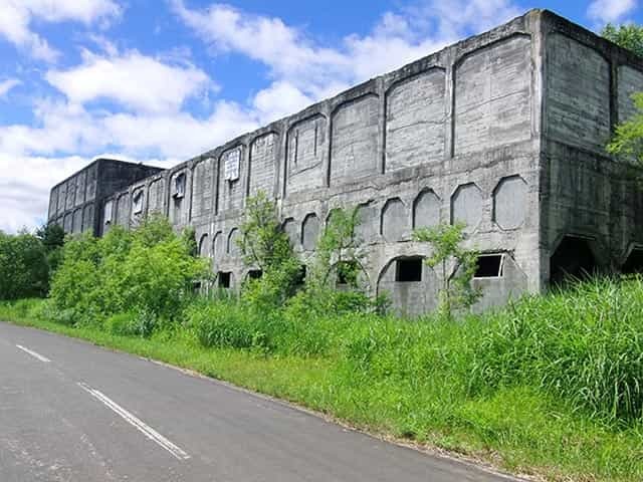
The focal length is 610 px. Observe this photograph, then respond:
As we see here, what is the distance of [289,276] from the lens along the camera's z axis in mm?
23234

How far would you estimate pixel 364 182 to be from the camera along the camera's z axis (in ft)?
69.9

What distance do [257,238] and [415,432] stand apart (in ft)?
63.5

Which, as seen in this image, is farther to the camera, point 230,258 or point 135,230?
point 135,230

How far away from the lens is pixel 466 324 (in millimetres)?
11672

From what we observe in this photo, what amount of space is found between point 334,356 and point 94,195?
38646 millimetres

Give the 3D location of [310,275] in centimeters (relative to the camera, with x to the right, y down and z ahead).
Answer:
(-37, 122, 2159)

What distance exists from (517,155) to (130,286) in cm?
1344

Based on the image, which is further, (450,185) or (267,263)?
(267,263)

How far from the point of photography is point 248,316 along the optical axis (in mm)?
16531

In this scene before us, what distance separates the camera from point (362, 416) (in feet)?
26.1

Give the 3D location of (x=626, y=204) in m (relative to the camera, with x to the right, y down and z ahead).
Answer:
(8.87, -1.07, 17.86)

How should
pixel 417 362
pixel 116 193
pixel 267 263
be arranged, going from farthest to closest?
pixel 116 193 → pixel 267 263 → pixel 417 362

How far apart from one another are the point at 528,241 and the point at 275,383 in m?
8.15

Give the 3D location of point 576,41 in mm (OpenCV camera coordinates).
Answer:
(7025, -5501, 16938)

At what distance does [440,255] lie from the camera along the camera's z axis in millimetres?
16500

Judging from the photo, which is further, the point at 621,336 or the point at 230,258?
the point at 230,258

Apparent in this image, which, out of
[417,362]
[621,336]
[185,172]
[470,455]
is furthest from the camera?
[185,172]

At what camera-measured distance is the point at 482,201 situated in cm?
1684

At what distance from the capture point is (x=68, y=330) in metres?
22.3

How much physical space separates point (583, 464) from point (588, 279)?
465 inches

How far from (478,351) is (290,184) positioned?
17068mm

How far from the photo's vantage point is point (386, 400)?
29.3ft
